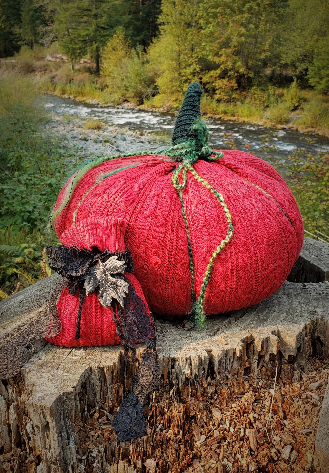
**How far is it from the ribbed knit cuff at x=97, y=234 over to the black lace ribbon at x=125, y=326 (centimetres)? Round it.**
13 cm.

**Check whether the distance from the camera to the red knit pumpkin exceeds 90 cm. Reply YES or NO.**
NO.

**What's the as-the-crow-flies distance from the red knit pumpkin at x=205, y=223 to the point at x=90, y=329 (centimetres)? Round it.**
21 cm.

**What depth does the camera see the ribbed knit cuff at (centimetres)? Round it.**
59 cm.

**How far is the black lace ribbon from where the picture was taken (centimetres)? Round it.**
57 cm.

